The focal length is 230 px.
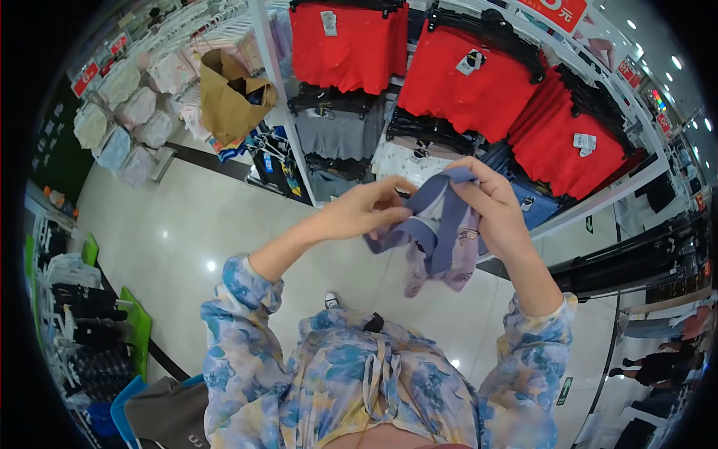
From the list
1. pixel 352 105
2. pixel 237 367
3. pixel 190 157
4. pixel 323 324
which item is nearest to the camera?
pixel 237 367

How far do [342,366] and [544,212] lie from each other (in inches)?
35.35

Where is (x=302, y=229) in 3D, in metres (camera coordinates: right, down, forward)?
(-0.087, -0.009, 0.264)

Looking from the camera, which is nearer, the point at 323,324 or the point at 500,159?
the point at 323,324

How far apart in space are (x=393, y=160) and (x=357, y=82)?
1.024ft

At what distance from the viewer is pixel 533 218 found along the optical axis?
31.34 inches

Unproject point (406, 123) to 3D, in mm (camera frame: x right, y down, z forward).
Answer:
(101, -371, 683)

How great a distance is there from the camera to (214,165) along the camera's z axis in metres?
1.691

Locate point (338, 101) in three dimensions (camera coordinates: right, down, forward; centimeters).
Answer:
(-12.1, -43.7, 64.6)

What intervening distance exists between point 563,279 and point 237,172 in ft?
8.657

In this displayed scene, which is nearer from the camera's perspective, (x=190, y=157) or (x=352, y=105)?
(x=352, y=105)

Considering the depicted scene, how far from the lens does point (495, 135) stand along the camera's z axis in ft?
1.854

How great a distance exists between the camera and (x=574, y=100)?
301mm

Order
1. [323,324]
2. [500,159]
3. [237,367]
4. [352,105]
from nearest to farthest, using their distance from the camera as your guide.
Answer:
[237,367], [323,324], [352,105], [500,159]

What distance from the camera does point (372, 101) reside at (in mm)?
673

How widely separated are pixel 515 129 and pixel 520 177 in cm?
19.6

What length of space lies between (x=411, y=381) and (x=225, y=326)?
0.826 feet

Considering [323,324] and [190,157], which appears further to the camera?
[190,157]

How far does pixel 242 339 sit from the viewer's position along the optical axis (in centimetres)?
24.5

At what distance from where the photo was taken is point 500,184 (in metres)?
0.198

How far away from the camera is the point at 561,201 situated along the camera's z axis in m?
0.650

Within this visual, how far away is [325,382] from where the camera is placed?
0.210m

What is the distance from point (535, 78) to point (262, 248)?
0.611 meters
